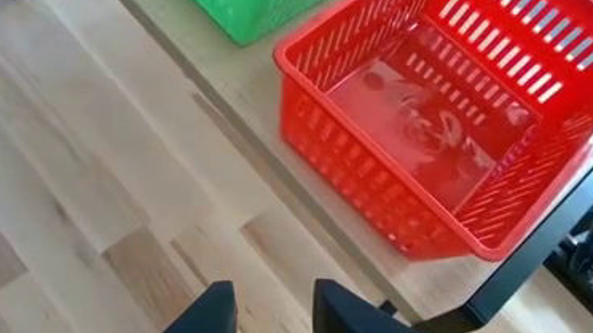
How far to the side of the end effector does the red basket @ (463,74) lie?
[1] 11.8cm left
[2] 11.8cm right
2
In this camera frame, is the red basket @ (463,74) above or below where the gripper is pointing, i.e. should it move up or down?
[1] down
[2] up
2
